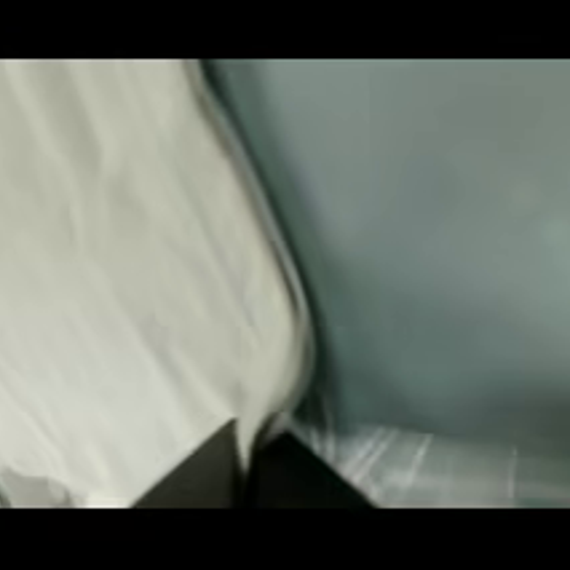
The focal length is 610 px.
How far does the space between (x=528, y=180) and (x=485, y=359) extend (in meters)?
0.042

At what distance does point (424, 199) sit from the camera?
0.120 metres

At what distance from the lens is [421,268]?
5.09 inches

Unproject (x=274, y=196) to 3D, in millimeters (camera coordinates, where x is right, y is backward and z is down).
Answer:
(-3, -142, -20)

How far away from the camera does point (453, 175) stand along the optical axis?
0.114 meters

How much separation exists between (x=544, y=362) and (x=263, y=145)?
0.073 m

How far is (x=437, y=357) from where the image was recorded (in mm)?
140

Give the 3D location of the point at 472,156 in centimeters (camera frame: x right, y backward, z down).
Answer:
(3.2, -11.1, -2.2)

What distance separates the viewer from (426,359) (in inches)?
5.58

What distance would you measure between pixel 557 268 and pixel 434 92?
3.8cm

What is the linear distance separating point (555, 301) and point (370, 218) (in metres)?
0.038

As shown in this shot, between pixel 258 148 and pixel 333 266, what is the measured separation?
31 millimetres

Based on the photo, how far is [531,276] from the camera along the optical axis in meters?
0.116

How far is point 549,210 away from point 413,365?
0.051 m

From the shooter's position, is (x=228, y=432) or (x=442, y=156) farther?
(x=228, y=432)

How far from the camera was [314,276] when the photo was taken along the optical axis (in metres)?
0.148

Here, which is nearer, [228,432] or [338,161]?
[338,161]

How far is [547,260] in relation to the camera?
113mm

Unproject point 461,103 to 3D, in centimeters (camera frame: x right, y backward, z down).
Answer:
(2.9, -10.7, -3.0)

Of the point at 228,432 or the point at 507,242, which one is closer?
the point at 507,242

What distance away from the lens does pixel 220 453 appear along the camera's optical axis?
0.160 metres
